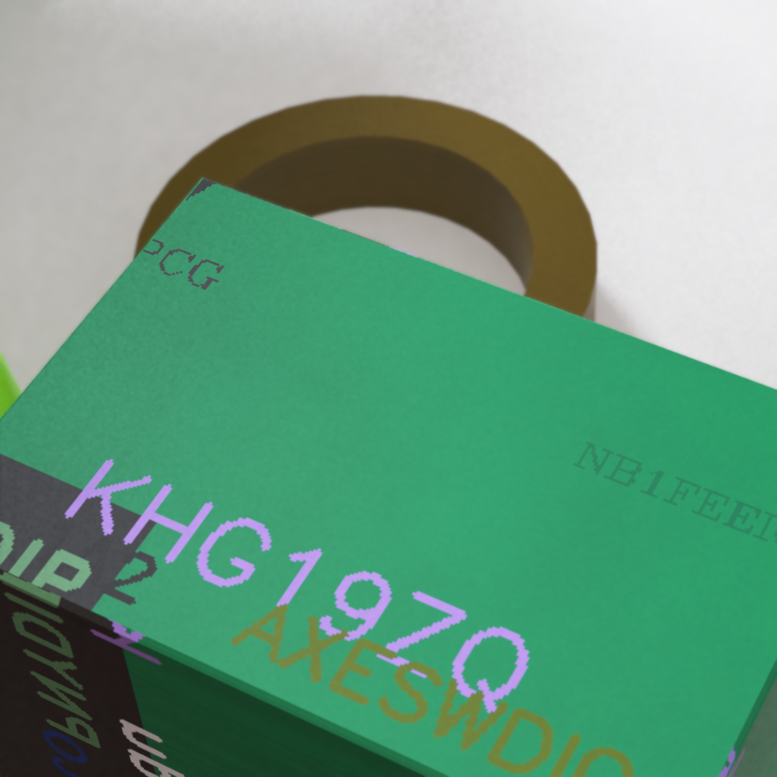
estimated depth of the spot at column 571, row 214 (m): 0.463
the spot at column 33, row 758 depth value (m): 0.280
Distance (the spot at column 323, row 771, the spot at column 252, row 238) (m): 0.076
